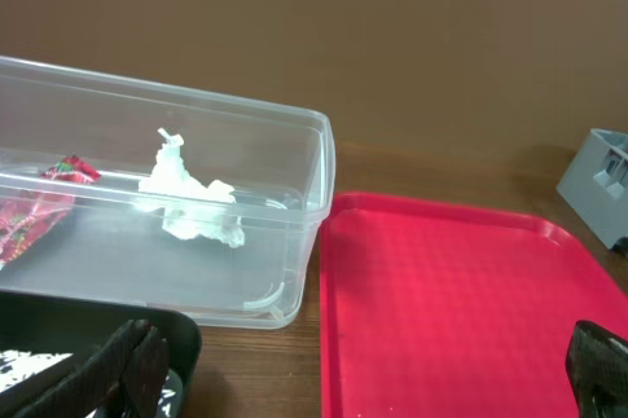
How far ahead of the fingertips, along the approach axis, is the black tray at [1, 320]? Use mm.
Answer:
111 mm
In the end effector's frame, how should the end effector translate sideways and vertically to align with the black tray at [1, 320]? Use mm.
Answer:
Left by 210 mm, down by 98 mm
